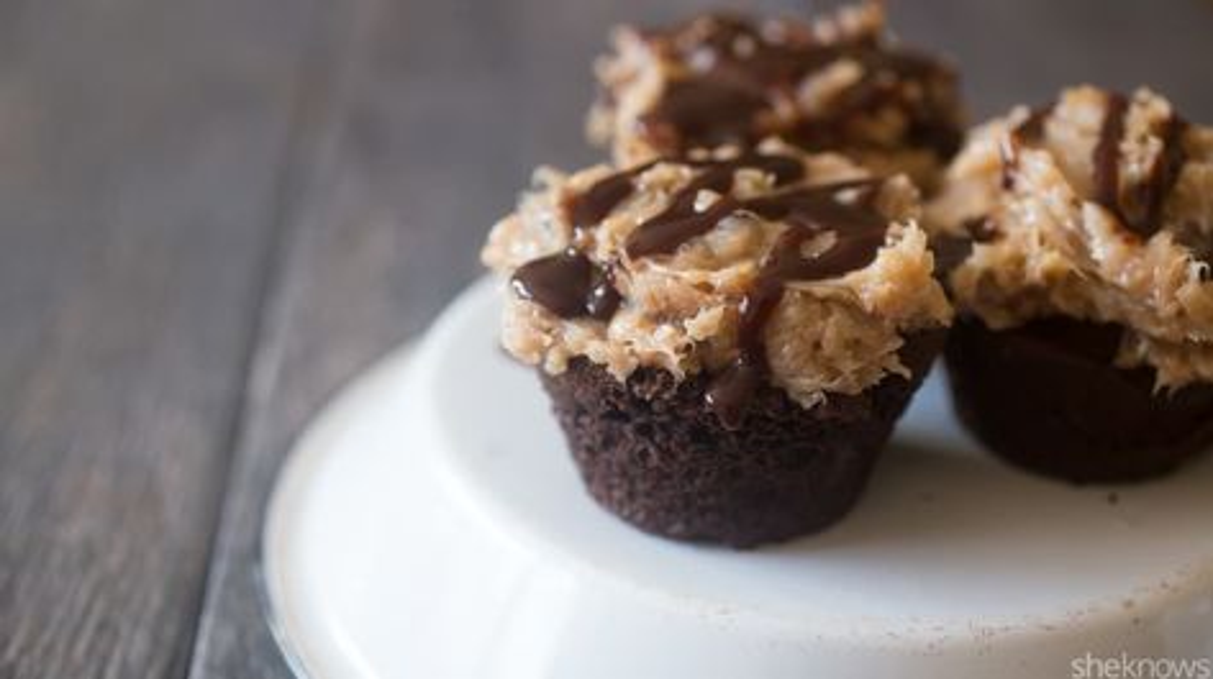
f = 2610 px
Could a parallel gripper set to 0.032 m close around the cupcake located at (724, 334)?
nope
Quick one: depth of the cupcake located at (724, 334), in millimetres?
389
